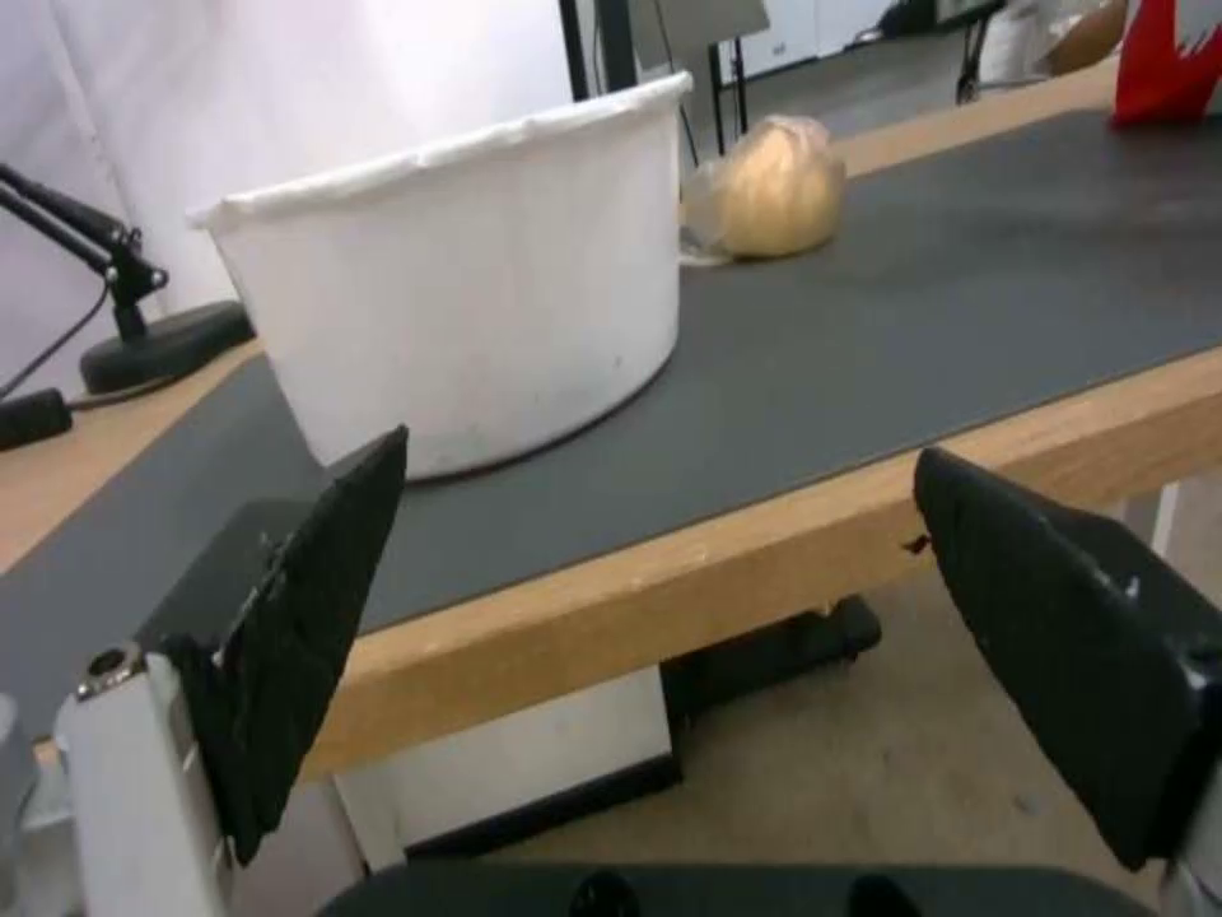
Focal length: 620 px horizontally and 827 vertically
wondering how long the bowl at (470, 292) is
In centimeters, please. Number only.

18.0

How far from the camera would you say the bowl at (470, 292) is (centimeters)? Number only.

23.0

